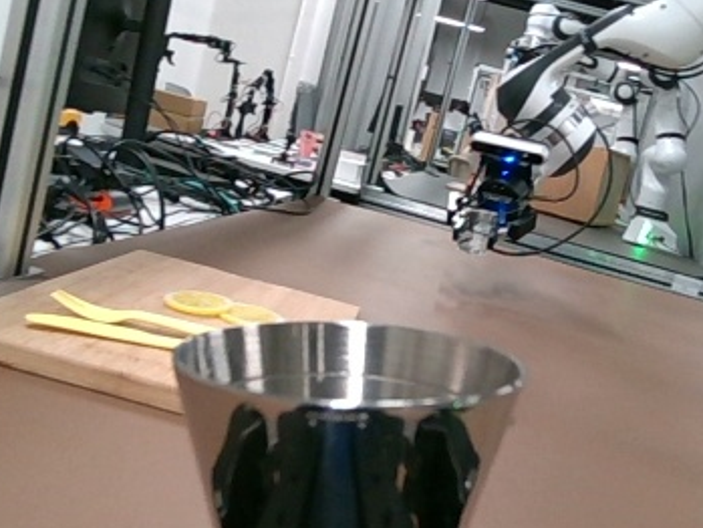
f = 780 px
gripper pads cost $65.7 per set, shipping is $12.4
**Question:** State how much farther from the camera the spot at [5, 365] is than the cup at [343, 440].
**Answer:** Roughly 40.7 cm.

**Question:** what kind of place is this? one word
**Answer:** Lab

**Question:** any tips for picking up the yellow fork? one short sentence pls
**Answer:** Pinch it gently by the handle and lift straight up so it doesn't knock the utensil handle lying beside it.

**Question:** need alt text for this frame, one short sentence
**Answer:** A shiny metal cup in front of a wooden board with yellow utensils and lemon slices, with a robot arm behind.

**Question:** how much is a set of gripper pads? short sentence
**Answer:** A set of gripper pads costs $65.7.

